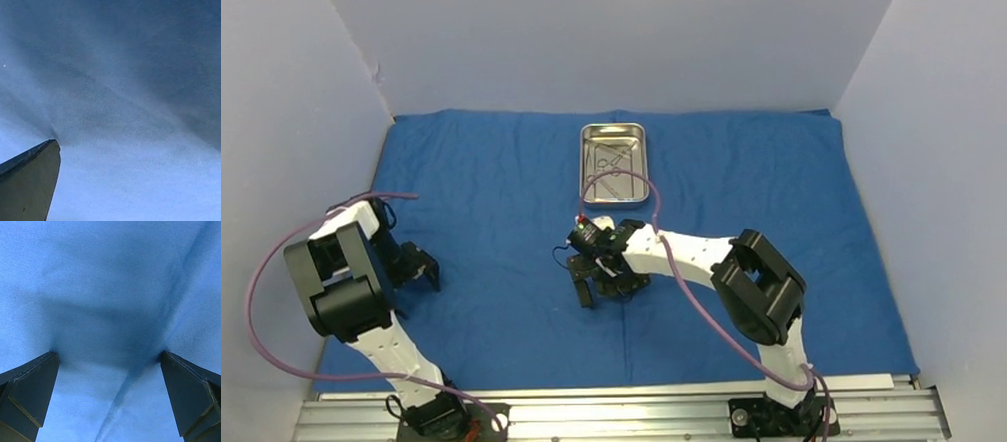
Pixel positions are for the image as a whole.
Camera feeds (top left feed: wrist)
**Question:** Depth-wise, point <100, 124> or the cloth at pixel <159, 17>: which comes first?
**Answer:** cloth at pixel <159, 17>

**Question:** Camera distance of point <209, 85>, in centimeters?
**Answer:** 11.1

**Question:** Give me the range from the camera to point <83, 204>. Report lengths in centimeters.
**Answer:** 25.1

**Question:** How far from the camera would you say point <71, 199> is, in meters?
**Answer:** 0.245

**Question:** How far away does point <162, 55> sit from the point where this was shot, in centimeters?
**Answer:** 10.5

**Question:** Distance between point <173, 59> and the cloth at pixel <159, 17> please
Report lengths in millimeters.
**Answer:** 17

